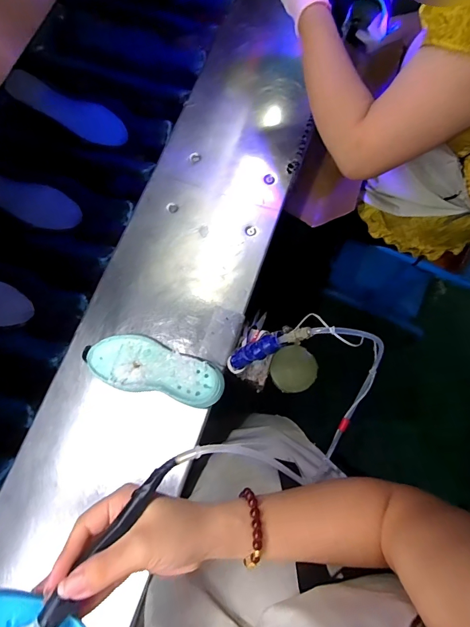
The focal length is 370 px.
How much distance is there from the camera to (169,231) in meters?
0.612

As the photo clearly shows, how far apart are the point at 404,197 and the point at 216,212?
13.02 inches

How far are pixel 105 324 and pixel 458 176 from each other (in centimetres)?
58.3

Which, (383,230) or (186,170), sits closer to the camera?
(186,170)

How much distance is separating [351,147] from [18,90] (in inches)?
22.55

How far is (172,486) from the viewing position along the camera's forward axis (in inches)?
19.91

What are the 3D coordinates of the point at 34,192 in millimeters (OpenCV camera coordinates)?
(-339, -204, 627)

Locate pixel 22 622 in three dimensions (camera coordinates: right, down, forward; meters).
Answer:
(-0.147, 0.213, 0.256)

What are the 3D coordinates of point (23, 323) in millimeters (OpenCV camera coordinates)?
(-353, 17, 619)

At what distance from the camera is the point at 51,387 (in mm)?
538

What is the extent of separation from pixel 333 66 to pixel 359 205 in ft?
1.056

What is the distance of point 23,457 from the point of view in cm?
51.7

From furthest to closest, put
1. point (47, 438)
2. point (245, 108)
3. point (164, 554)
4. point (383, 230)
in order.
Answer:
1. point (383, 230)
2. point (245, 108)
3. point (47, 438)
4. point (164, 554)

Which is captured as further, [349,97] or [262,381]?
[262,381]

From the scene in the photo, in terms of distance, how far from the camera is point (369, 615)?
0.819 ft

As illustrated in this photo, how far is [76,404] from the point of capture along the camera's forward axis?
536mm

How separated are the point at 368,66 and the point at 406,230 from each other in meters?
0.455

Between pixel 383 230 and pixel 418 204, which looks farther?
pixel 383 230

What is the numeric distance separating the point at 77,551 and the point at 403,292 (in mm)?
1049

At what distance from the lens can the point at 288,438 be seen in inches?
23.05

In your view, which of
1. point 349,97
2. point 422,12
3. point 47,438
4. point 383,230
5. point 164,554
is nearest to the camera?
point 164,554

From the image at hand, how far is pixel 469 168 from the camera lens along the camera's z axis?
546 millimetres

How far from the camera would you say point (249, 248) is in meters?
0.613
